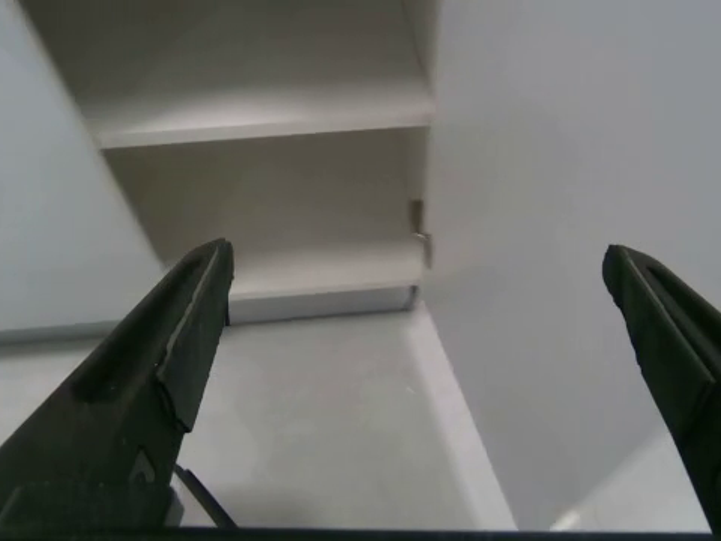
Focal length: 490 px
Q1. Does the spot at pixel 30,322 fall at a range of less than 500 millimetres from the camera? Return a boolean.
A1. False

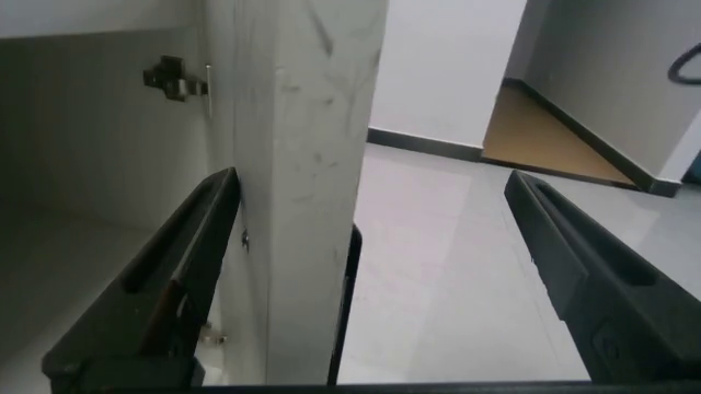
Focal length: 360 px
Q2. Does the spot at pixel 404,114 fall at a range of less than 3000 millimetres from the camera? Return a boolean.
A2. True

